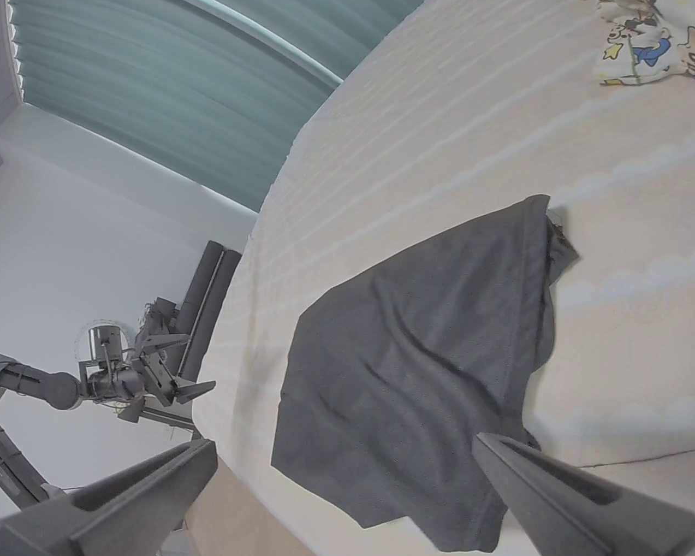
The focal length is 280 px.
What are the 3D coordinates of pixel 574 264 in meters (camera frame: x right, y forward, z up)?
(0.147, 0.156, 0.011)

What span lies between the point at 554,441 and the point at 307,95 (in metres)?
1.895

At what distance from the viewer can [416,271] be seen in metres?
0.241

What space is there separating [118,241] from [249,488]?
249.7 cm

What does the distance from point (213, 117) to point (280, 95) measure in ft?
1.847

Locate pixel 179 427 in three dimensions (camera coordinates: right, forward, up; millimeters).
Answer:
(-1433, 1974, -1250)

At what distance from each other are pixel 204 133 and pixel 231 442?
7.081 ft

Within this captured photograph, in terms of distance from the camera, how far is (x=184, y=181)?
2.292 meters

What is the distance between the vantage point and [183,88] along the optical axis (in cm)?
152.8

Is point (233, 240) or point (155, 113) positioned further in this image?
point (233, 240)

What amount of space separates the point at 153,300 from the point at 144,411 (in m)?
0.943

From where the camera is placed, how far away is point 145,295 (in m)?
2.083

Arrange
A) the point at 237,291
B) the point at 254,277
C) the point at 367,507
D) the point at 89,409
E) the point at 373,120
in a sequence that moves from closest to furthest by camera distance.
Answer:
the point at 367,507 < the point at 373,120 < the point at 254,277 < the point at 237,291 < the point at 89,409

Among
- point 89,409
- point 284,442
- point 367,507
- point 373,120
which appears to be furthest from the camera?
point 89,409

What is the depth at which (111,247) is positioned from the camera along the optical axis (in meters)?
1.942

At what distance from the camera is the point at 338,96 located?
1051 mm

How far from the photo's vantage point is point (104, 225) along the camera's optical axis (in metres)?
1.900

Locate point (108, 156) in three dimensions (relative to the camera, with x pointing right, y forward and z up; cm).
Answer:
(-206.0, 190.6, 110.9)

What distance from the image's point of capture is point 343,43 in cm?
124.8

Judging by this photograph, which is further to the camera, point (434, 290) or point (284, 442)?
point (284, 442)

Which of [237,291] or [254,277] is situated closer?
[254,277]

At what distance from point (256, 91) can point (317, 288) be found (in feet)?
5.601

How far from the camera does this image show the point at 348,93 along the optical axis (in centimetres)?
93.9
